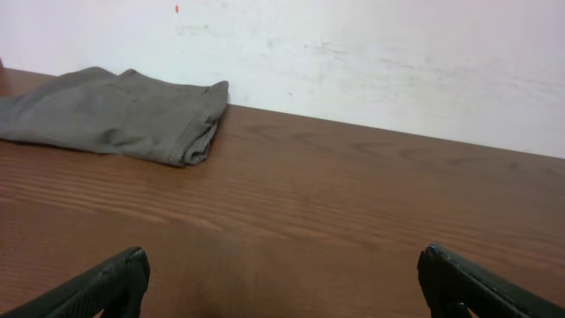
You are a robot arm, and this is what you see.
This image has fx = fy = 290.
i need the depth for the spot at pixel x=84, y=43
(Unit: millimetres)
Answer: Estimated at 542 millimetres.
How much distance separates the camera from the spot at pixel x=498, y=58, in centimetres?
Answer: The spot at pixel x=498, y=58 sits about 54 centimetres away.
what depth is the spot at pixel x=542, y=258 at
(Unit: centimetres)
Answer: Close to 36 centimetres.
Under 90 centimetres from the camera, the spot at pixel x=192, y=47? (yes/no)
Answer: Yes.
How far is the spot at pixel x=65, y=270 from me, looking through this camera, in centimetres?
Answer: Around 25 centimetres.
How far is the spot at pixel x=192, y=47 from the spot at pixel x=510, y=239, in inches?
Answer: I'd say 24 inches.
